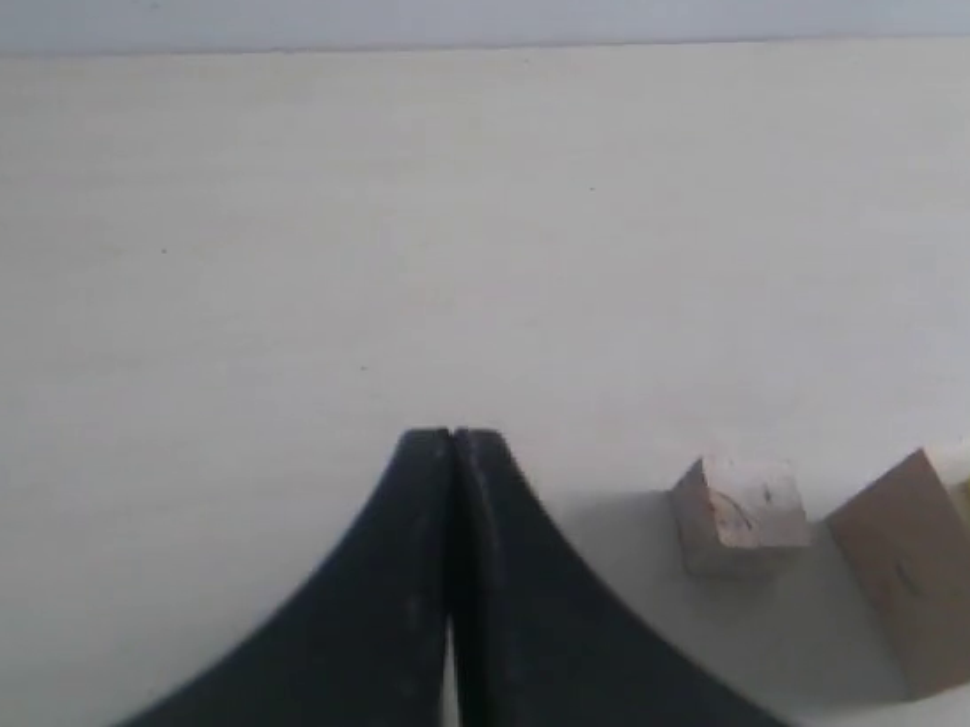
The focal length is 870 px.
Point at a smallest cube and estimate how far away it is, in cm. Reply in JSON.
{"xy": [740, 513], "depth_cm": 35.9}
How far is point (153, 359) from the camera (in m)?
0.414
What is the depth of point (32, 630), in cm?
34.0
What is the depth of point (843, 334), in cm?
47.1
